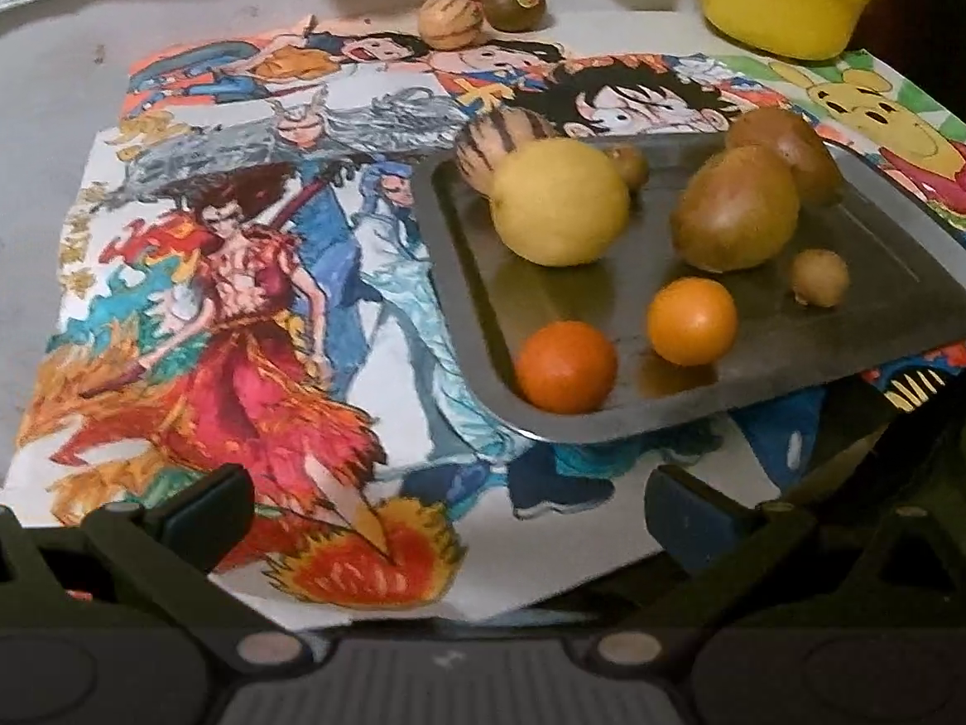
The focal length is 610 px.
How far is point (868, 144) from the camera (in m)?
0.377
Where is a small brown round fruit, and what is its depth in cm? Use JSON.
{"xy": [818, 275], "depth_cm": 23.6}
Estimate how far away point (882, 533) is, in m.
0.075
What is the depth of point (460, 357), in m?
0.212
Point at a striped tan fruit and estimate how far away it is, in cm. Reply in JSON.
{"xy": [496, 133], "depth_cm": 28.1}
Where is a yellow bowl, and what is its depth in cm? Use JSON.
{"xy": [781, 13], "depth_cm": 46.9}
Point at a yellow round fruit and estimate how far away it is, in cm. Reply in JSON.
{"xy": [560, 200], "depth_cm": 24.0}
